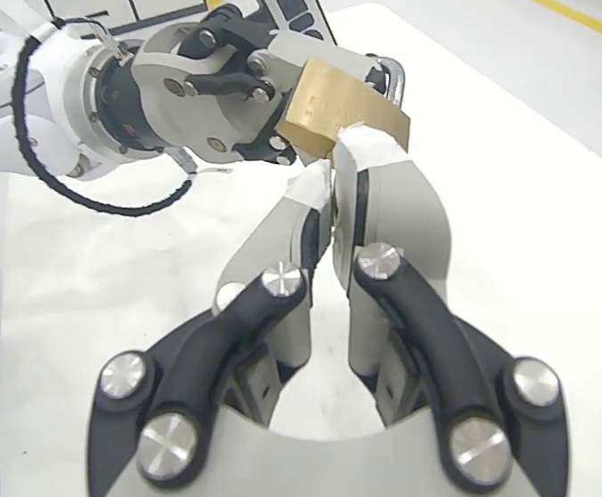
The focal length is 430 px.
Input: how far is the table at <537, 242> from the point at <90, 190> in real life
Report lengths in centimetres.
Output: About 46.8 centimetres.
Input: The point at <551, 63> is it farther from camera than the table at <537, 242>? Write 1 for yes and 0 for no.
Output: 1
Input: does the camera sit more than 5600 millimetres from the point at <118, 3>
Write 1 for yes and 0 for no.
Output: 0
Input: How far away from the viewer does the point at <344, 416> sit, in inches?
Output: About 12.3 inches.
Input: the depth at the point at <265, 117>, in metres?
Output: Around 0.189 metres.
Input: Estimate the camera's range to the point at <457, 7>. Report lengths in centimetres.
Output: Its depth is about 211.8 centimetres.
